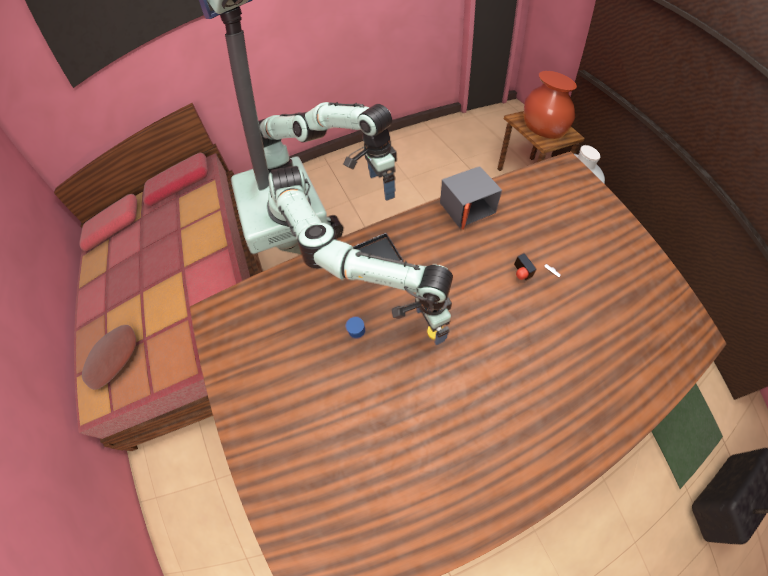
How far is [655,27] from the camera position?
105.1cm

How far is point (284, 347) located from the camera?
100.2cm

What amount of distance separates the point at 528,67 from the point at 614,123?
4.008ft

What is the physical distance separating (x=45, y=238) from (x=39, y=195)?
322 millimetres

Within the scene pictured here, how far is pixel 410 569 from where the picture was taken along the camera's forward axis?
2.232 ft

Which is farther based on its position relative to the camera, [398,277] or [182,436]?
[182,436]

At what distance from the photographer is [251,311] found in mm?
1068

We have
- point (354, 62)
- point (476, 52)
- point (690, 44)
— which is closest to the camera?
point (690, 44)

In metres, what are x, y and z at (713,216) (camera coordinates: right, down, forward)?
(1.816, -0.394, 1.279)

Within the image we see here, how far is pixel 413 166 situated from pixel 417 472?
212.1 centimetres

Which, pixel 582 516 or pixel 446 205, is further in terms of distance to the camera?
pixel 582 516

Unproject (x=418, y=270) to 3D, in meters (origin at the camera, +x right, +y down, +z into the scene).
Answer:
(0.072, -0.037, 0.727)

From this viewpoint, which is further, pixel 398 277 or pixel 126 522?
pixel 126 522

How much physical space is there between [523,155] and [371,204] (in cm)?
128.0

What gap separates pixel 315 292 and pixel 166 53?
5.755ft

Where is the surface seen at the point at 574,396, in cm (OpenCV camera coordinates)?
(54.5, 31.1, 86.2)

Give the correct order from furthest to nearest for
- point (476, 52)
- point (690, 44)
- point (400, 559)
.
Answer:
point (476, 52) → point (690, 44) → point (400, 559)

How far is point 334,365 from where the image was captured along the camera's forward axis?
96.6 cm

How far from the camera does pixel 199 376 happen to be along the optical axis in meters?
1.299

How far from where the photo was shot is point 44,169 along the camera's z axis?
143.8 cm

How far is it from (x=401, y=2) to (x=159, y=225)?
210.0 cm

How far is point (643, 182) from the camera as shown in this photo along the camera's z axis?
1.694 metres

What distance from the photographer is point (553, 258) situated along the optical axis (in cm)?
108.3
